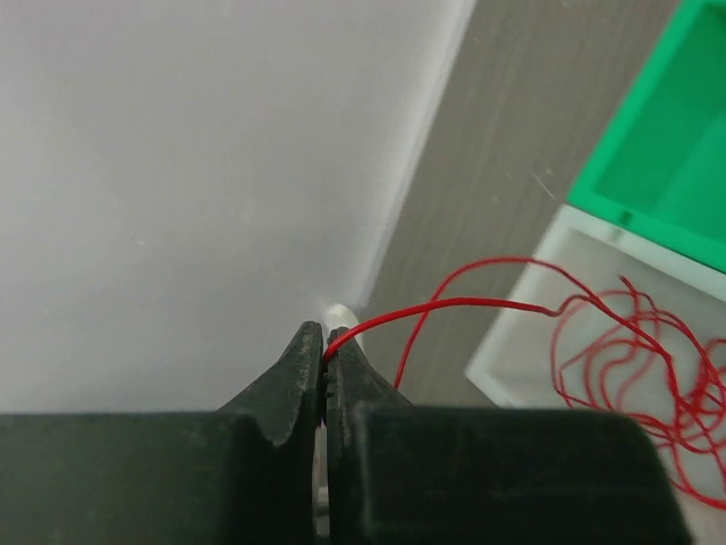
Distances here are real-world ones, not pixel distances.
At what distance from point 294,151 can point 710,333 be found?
33.6 centimetres

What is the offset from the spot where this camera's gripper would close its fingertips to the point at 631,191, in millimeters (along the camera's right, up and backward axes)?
(168, 66, -145)

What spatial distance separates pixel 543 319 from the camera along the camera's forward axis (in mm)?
314

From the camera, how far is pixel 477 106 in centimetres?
44.9

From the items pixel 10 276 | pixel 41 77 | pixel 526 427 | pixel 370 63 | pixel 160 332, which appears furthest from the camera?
pixel 370 63

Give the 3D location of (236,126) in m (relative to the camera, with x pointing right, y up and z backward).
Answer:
(-0.107, 0.123, -0.409)

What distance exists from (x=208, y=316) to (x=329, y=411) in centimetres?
39.2

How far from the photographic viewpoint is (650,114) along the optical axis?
270mm

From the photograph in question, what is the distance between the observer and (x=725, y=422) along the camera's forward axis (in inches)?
10.73

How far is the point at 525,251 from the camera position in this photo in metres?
0.388

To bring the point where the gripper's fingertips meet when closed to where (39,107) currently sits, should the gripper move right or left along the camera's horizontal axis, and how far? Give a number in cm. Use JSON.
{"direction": "left", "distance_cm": 21.4}

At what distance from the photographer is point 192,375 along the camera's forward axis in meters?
0.460

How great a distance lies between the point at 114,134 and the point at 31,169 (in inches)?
2.48

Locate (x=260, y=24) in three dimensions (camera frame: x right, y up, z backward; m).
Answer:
(-0.084, 0.202, -0.393)

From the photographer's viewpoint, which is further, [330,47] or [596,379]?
[330,47]

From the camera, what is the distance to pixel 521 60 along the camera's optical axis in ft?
1.378

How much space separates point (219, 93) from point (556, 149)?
0.269 meters

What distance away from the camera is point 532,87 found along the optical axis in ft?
1.334

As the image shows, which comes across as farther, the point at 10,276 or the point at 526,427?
the point at 10,276

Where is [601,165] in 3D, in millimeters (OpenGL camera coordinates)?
(127, 57, -270)

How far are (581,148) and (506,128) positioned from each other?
73mm

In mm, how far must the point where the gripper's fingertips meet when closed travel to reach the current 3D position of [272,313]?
351

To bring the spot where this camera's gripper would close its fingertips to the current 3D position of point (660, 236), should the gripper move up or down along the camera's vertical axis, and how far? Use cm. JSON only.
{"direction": "up", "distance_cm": 3.6}

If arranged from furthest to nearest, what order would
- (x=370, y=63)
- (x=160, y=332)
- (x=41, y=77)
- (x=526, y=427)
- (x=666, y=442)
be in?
1. (x=370, y=63)
2. (x=160, y=332)
3. (x=41, y=77)
4. (x=666, y=442)
5. (x=526, y=427)

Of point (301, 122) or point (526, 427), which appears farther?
point (301, 122)

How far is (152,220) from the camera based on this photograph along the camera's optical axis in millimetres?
395

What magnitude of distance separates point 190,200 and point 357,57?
0.201 metres
